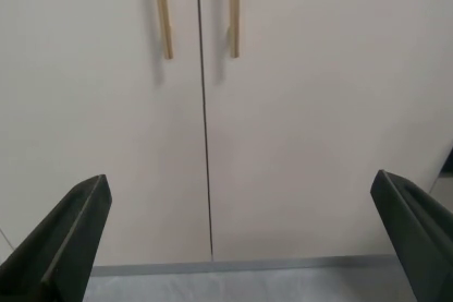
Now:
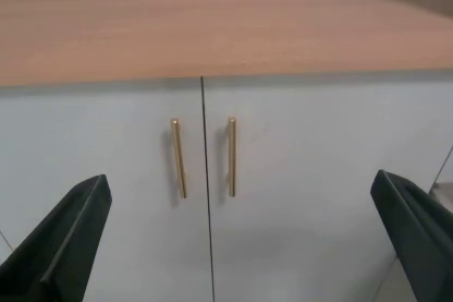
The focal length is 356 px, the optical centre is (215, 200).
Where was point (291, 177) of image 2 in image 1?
[313, 35]
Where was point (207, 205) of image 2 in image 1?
[201, 82]
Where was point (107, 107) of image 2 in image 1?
out of view
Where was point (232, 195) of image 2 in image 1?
[234, 57]
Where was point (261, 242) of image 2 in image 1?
[271, 149]
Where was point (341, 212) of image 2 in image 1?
[375, 100]
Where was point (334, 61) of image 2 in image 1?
out of view
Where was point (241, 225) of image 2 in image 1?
[245, 118]
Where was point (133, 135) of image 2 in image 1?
out of view
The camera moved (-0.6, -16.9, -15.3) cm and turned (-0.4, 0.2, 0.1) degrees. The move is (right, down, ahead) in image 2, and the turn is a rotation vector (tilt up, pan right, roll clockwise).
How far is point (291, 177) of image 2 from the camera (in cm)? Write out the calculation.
Match in image 1: (313, 35)
Lens distortion: small
Corrected for the turn = (313, 35) rotated by (0.4, -0.2, -0.1) degrees = (312, 32)
Disparity in y = 32 - 177 = -145 px
Pixels from centre = 32 - 200 = -168 px
Depth = (focal length × move down - pixels from centre × move ahead) / disparity = (356 × (-16.9) - (-168) × (-15.3)) / (-145) = (-6016.4 - 2570.4) / (-145) = -8586.8 / (-145) = 59.2 cm
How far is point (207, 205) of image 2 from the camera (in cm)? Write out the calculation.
Match in image 1: (201, 82)
Lens distortion: small
Corrected for the turn = (201, 82) rotated by (0.4, -0.2, -0.1) degrees = (200, 79)
Disparity in y = 79 - 205 = -126 px
Pixels from centre = 79 - 200 = -121 px
Depth = (focal length × move down - pixels from centre × move ahead) / disparity = (356 × (-16.9) - (-121) × (-15.3)) / (-126) = (-6016.4 - 1851.3) / (-126) = -7867.7 / (-126) = 62.4 cm
